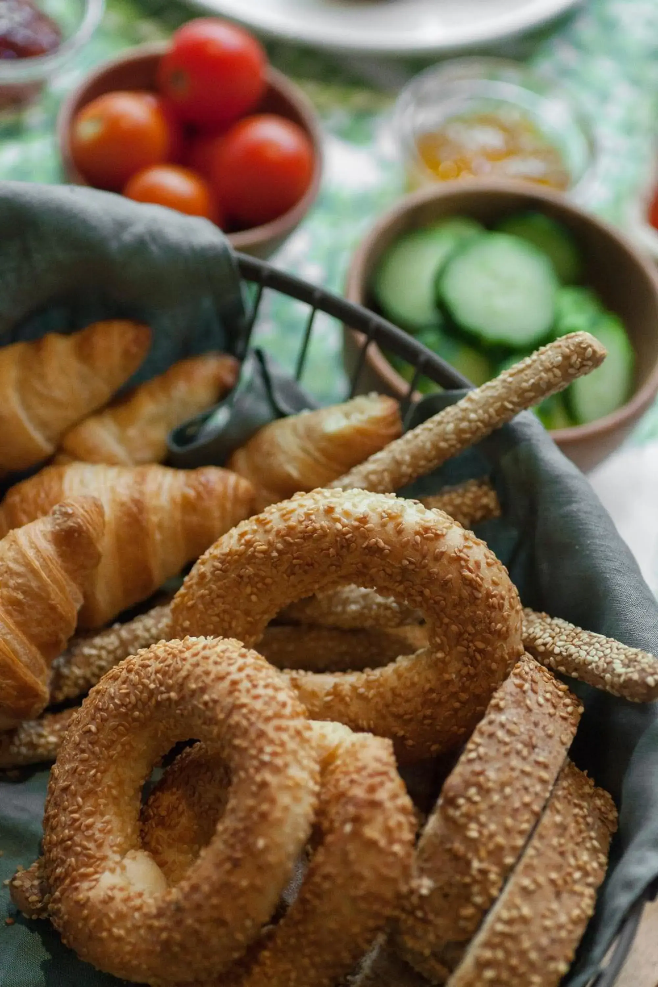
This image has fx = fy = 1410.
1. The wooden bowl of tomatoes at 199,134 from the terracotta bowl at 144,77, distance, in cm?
3.3 cm
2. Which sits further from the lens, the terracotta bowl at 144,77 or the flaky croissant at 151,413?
The terracotta bowl
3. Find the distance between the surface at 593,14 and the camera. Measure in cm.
67.7 cm
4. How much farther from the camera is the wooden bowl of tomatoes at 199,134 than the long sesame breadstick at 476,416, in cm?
16.1 cm
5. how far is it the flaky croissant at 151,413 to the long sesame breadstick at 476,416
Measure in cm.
11.0 cm
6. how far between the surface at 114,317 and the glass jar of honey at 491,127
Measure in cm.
21.9 cm
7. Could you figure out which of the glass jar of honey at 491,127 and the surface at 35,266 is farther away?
The glass jar of honey at 491,127
